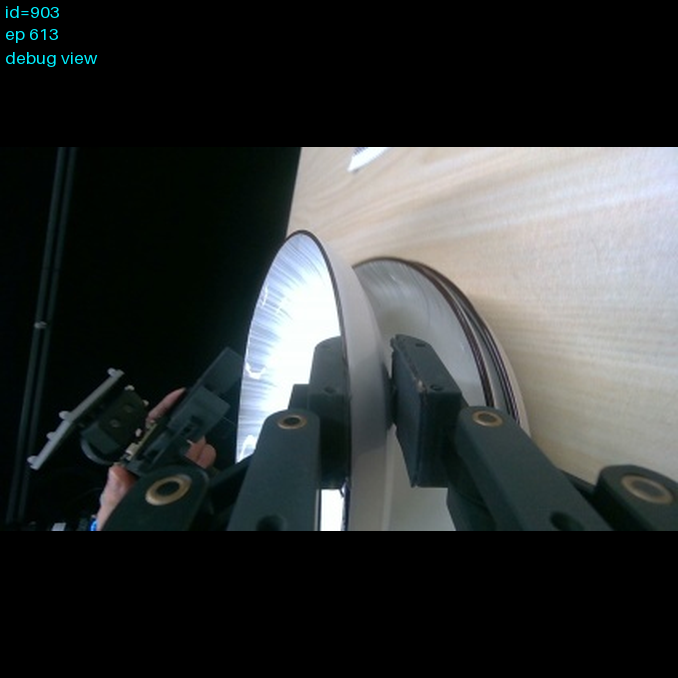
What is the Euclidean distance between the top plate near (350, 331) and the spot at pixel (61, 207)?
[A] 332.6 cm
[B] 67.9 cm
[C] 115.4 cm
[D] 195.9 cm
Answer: C
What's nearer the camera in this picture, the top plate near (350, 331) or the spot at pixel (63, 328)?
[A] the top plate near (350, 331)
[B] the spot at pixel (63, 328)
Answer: A
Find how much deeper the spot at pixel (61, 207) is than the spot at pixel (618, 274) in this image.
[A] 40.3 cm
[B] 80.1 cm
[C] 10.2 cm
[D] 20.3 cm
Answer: B
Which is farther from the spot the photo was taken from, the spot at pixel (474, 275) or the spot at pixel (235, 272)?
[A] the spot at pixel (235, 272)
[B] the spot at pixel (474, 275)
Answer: A
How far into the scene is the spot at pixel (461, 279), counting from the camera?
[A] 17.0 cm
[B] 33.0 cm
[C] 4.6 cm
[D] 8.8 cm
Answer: A
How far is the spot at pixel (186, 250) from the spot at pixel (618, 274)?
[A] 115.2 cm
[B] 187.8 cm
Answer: A
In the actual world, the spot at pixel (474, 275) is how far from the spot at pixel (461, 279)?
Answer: 0.8 cm
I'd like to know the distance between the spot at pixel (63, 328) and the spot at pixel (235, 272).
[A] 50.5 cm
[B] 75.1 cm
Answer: A
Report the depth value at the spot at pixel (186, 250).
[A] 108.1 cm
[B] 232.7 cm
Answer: A
